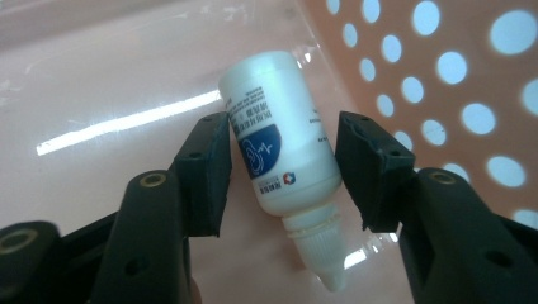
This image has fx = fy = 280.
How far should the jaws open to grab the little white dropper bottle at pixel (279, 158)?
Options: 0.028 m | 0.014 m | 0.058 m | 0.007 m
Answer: 0.028 m
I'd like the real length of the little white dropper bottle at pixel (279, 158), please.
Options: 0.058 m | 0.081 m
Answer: 0.081 m
